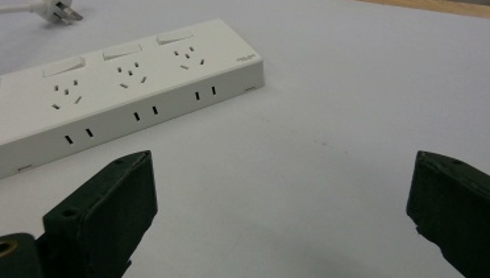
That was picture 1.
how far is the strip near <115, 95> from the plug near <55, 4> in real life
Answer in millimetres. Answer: ~219 mm.
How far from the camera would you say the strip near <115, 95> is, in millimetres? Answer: ~193 mm.
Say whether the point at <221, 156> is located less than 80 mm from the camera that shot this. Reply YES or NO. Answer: NO.
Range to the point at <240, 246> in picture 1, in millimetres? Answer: ~139 mm.
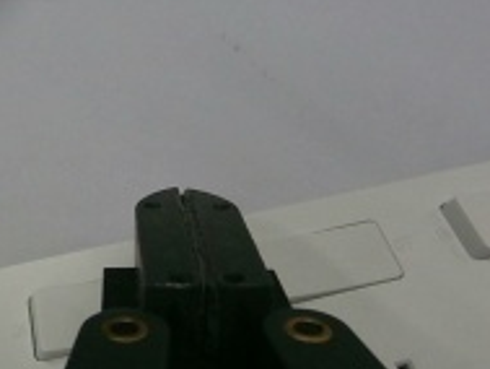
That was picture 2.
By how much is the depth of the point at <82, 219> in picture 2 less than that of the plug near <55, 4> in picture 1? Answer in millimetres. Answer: 181 mm.
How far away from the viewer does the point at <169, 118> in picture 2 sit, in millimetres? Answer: ~170 mm.
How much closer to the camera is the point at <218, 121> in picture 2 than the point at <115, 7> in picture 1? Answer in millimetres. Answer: 199 mm.
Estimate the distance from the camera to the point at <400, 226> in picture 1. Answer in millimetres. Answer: ~139 mm.
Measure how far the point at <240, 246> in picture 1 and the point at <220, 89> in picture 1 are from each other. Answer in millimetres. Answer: ~116 mm.
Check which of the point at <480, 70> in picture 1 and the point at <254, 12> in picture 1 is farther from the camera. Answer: The point at <254, 12> in picture 1.
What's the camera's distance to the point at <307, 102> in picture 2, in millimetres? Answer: ~178 mm.
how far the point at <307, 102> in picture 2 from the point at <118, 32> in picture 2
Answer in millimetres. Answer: ~69 mm.
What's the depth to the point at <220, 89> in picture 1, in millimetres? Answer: ~212 mm.
